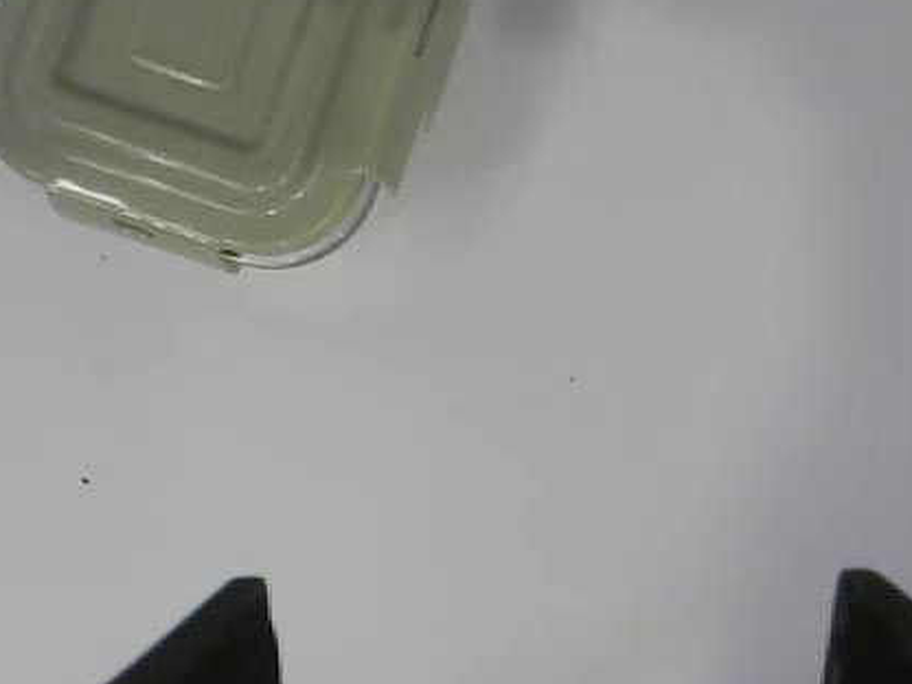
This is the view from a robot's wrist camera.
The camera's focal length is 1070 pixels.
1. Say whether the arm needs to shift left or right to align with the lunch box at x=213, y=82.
left
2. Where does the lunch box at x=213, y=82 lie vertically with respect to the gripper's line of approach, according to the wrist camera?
4.0 cm up
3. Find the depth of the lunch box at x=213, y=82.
roughly 26.1 cm
